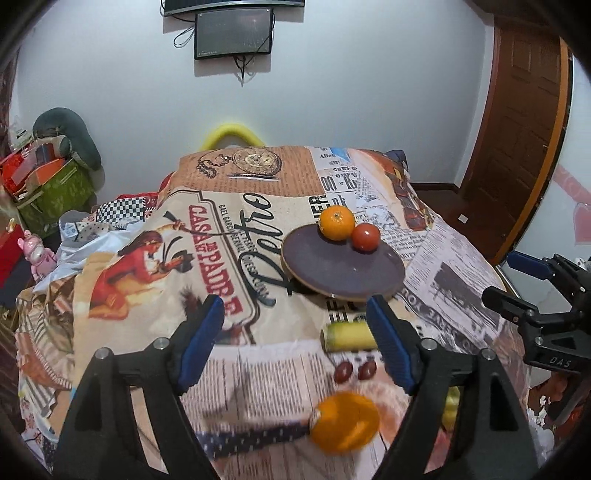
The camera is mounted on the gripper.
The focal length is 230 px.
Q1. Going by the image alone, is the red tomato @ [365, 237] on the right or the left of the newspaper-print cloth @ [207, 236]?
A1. Right

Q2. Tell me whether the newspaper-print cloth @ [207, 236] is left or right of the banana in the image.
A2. Left

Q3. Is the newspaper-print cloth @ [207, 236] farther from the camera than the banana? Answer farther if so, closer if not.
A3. Farther

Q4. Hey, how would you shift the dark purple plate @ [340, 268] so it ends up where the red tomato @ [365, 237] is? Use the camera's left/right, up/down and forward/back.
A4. 46 millimetres right / 47 millimetres up / 21 millimetres forward

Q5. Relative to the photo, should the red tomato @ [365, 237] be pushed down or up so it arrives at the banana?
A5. Down

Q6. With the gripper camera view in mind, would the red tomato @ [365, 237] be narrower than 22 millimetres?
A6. No

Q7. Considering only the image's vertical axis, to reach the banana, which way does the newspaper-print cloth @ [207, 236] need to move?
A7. Down

